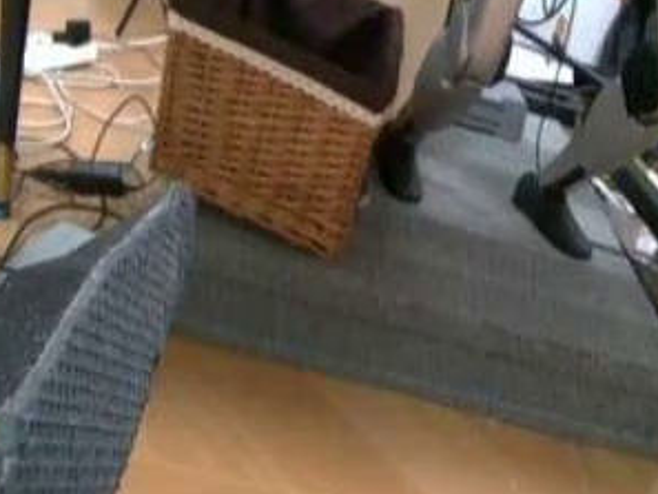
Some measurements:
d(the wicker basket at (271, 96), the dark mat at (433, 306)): 31.6 centimetres
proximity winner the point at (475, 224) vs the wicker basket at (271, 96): The wicker basket at (271, 96)
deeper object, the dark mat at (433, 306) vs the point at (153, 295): The dark mat at (433, 306)
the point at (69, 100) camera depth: 159.5 centimetres
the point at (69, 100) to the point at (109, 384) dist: 160.1 centimetres
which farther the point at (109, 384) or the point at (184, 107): The point at (184, 107)
